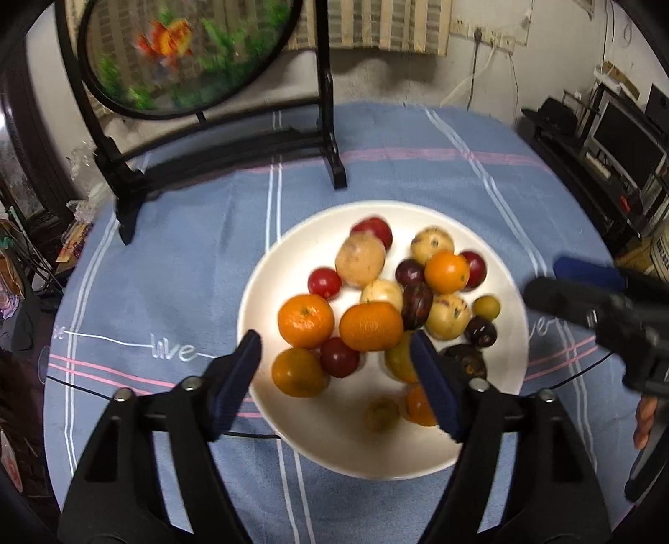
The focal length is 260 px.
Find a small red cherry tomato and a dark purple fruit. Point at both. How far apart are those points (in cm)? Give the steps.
Small red cherry tomato: pixel (324, 282), depth ≈ 21.8 cm
Dark purple fruit: pixel (419, 295), depth ≈ 19.4 cm
Gap across the image ≈ 7.6 cm
Depth gap = 21.8 − 19.4 = 2.4 cm
Straight-line distance = √(gap across the image² + depth gap²) = √(7.6² + 2.4²) = 8.0 cm
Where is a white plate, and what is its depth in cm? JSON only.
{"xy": [326, 427], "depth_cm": 16.9}
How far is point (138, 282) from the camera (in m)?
0.256
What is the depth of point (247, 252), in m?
0.275
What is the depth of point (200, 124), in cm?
27.3
